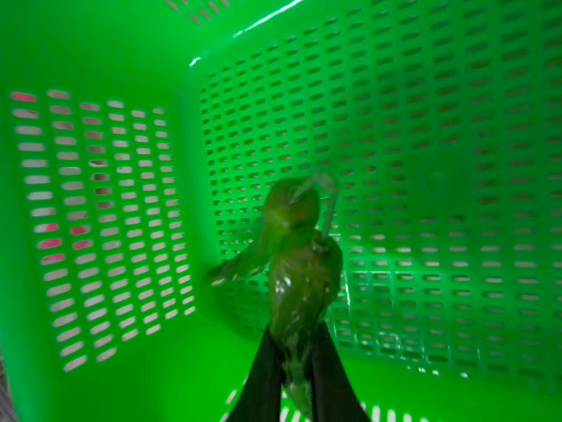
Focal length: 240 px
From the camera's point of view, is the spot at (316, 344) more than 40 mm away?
yes
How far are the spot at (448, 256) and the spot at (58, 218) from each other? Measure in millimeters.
roughly 197 mm
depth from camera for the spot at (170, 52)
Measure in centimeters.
roughly 15.7 cm
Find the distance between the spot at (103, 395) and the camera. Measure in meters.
roughly 0.133 m
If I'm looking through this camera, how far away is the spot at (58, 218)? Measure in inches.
roughly 5.1 in
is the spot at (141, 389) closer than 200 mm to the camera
yes
